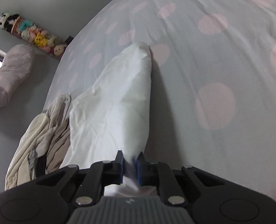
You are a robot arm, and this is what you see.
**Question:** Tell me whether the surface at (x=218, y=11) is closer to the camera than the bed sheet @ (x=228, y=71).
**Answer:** No.

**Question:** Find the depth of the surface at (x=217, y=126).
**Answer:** 18.3 centimeters.

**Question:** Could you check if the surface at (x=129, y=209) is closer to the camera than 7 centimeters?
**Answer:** Yes.

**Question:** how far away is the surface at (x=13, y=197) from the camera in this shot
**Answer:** 4.3 centimeters.

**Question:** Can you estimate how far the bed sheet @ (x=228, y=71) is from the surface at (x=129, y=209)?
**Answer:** 22.3 centimeters.

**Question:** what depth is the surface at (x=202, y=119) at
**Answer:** 20.0 centimeters.

